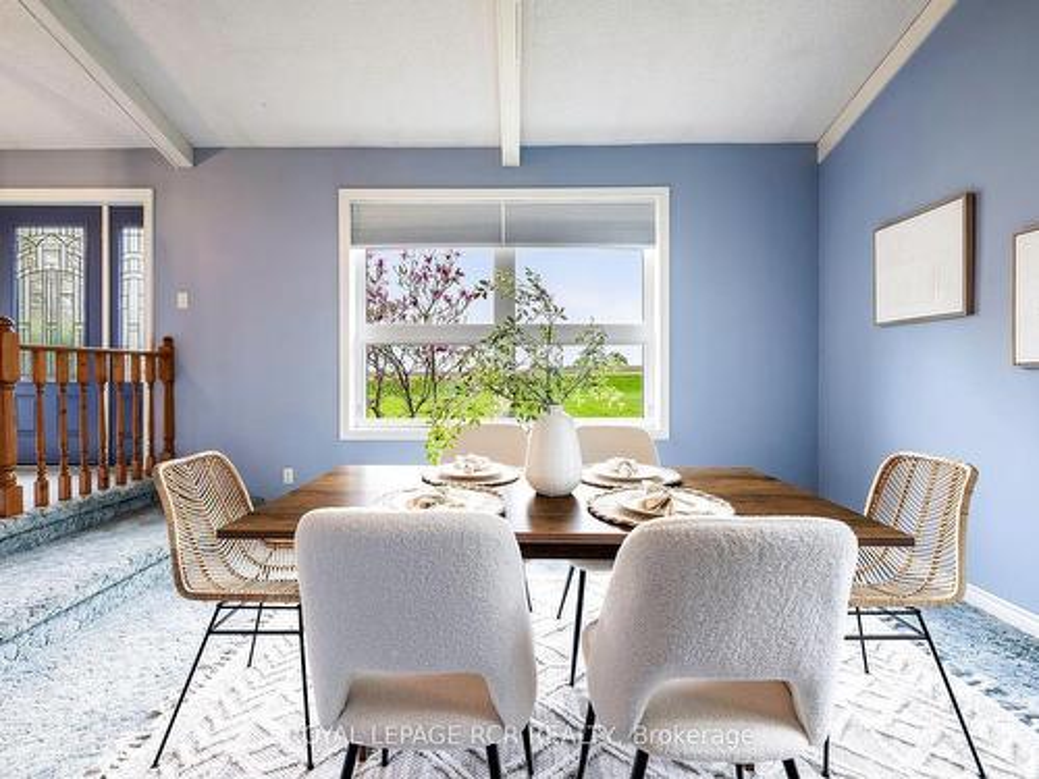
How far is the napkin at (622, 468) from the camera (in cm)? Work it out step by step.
Edges: (608, 470), (638, 470)
Actual size ~ 9.4 cm
Size in the image = 638 - 608 = 30 px
Focal length ~ 600 px
Distance from the camera = focal length * actual size / size in the image = 600 * 9.4 / 30 = 188.0 cm
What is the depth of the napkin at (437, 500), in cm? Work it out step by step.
Edges: (409, 504), (464, 503)
Actual size ~ 12.9 cm
Size in the image = sqrt((464 - 409)**2 + (504 - 503)**2) = 55 px
Distance from the camera = focal length * actual size / size in the image = 600 * 12.9 / 55 = 140.7 cm
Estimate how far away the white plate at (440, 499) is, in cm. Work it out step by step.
Edges: (383, 496), (503, 502)
Actual size ~ 30.0 cm
Size in the image = sqrt((503 - 383)**2 + (502 - 496)**2) = 120 px
Distance from the camera = focal length * actual size / size in the image = 600 * 30.0 / 120 = 150.0 cm
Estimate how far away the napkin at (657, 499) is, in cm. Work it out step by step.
Edges: (657, 484), (657, 516)
Actual size ~ 7.5 cm
Size in the image = 516 - 484 = 32 px
Distance from the camera = focal length * actual size / size in the image = 600 * 7.5 / 32 = 140.6 cm
